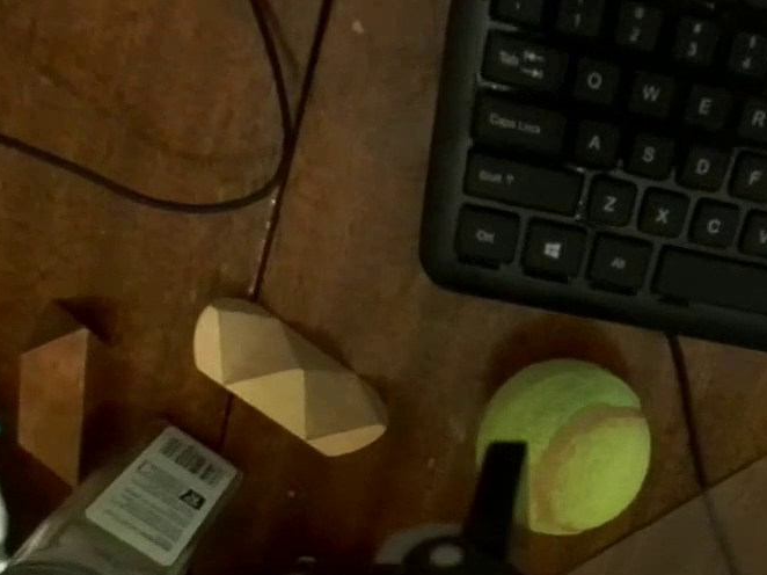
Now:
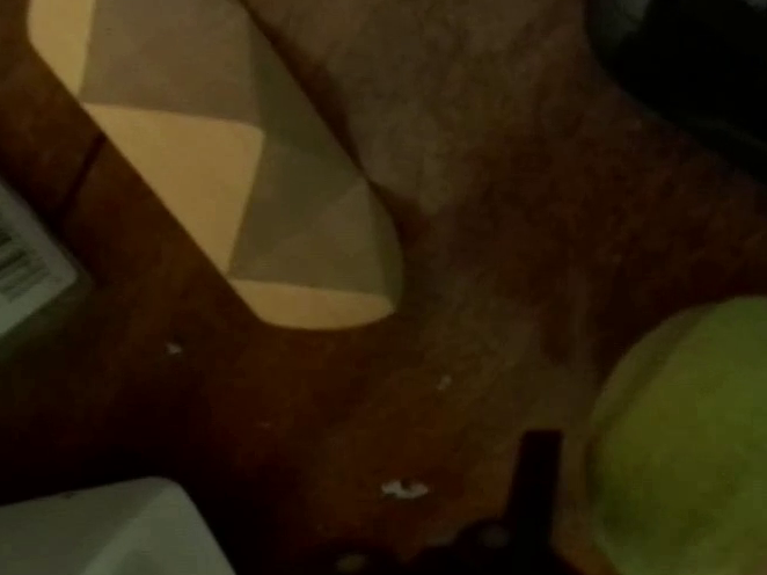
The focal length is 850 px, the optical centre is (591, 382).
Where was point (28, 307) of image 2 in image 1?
[221, 489]
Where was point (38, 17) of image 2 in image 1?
[198, 357]
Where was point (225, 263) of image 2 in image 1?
[303, 434]
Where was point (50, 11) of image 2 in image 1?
[202, 352]
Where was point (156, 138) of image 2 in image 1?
[258, 389]
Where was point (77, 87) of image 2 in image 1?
[221, 380]
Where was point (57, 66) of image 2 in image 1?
[211, 374]
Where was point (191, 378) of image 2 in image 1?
[304, 506]
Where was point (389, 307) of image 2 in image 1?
[383, 428]
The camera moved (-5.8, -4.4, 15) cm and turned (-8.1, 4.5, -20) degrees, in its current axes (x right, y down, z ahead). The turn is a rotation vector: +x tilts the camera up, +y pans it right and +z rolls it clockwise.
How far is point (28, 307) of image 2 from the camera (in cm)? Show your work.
In image 1: (221, 489)
Lens distortion: small
With the camera's turn undone = (221, 489) rotated by (8.1, -4.5, 20) degrees = (145, 222)
Disparity in x = 145 - 28 = 117 px
Pixels from centre = 145 - 591 = -446 px
Depth = (focal length * move right - pixels from centre * move ahead) / disparity = (850 * (-5.8) - (-446) * 15) / 117 = (-4930 - (-6690)) / 117 = 1760 / 117 = 15.0 cm
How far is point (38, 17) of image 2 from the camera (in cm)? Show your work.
In image 1: (198, 357)
Lens distortion: small
With the camera's turn undone = (198, 357) rotated by (8.1, -4.5, 20) degrees = (160, 79)
Disparity in x = 160 - 38 = 122 px
Pixels from centre = 160 - 591 = -431 px
Depth = (focal length * move right - pixels from centre * move ahead) / disparity = (850 * (-5.8) - (-431) * 15) / 122 = (-4930 - (-6465)) / 122 = 1535 / 122 = 12.6 cm
